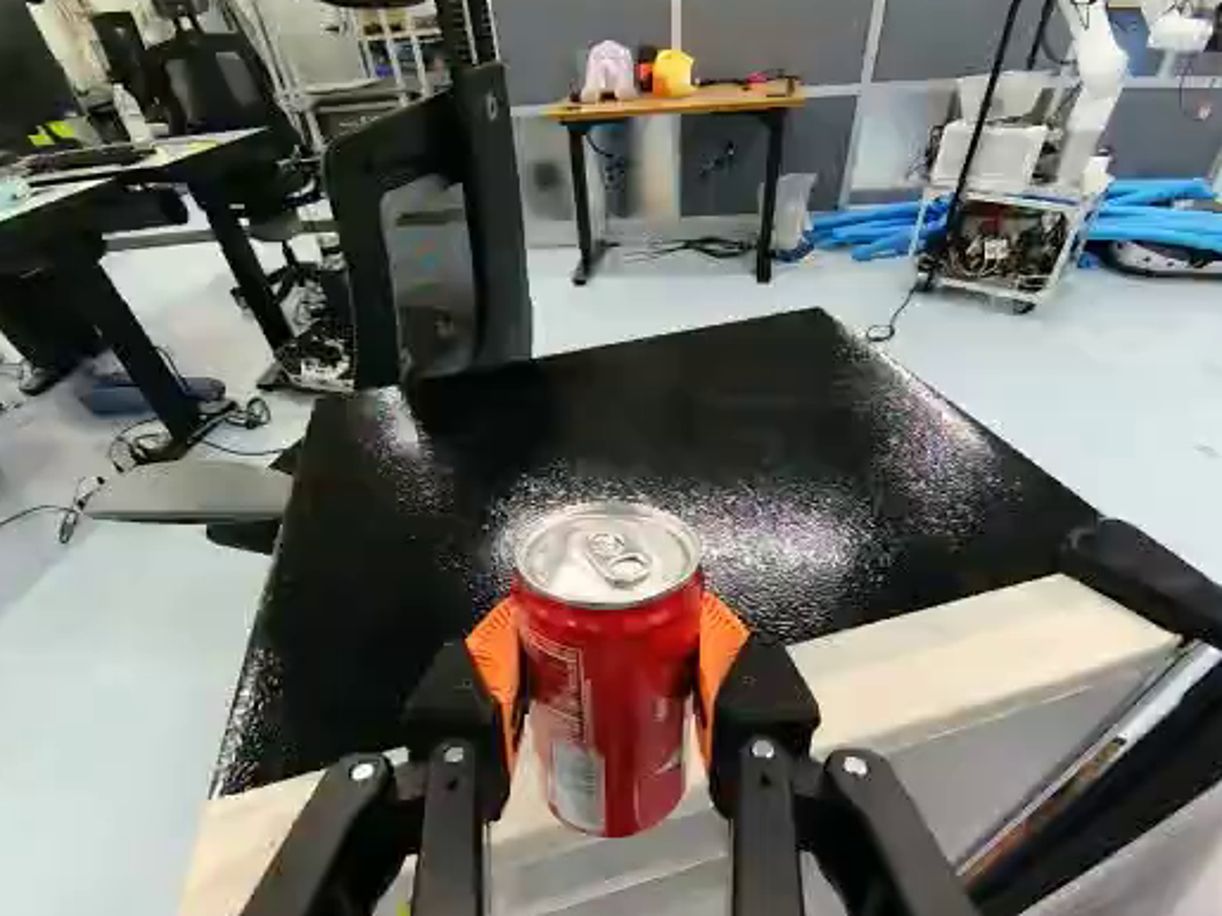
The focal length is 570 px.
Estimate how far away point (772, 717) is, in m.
0.13
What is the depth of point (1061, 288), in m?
2.40
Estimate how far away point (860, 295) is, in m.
2.47
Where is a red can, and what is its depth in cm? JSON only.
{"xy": [611, 573], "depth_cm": 15.8}
